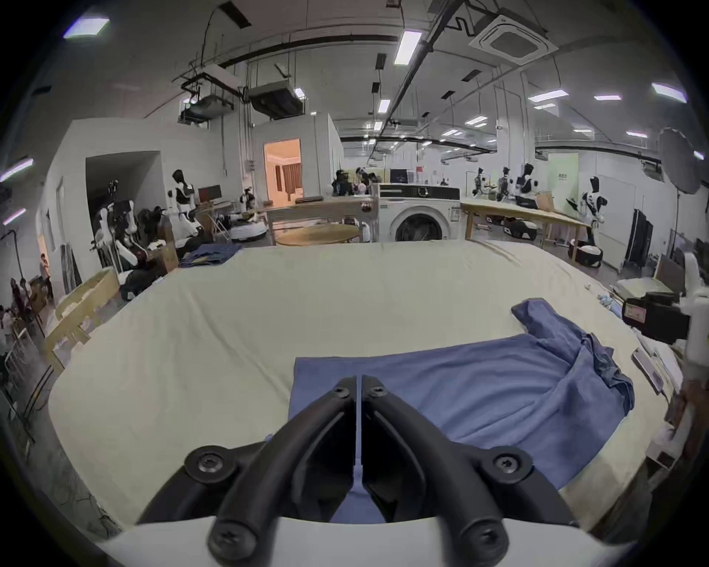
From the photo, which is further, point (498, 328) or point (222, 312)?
point (222, 312)

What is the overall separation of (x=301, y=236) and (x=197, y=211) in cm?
366.5

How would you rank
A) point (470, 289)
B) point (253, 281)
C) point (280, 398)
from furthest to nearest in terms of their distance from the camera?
point (253, 281) → point (470, 289) → point (280, 398)

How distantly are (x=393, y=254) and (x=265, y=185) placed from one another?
6.176 m

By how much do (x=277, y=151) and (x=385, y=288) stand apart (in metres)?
6.865

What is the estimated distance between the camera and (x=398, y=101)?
4.944m

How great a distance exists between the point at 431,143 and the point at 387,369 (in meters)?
8.531

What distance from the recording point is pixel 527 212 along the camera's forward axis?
1251mm

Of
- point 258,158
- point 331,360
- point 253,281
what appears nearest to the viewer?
point 331,360

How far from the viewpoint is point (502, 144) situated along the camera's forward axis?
14.497 feet

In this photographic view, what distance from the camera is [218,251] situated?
85.2cm

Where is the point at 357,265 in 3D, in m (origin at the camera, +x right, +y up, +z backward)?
(0.010, 0.065, -0.722)

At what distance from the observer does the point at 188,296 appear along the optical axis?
527mm

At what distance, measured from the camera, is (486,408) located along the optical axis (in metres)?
0.223

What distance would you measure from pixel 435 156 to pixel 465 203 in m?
7.048

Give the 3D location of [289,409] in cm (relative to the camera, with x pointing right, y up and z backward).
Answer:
(-9.0, -17.4, -24.8)

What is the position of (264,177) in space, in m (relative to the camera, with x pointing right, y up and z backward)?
(-2.697, 3.197, -5.389)

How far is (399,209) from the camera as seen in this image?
1315 millimetres

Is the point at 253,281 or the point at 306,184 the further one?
the point at 306,184

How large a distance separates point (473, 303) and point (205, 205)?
5270 mm

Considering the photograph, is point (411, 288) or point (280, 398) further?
point (411, 288)

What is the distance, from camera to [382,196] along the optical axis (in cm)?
128.6

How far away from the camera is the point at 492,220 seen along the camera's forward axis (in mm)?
4465
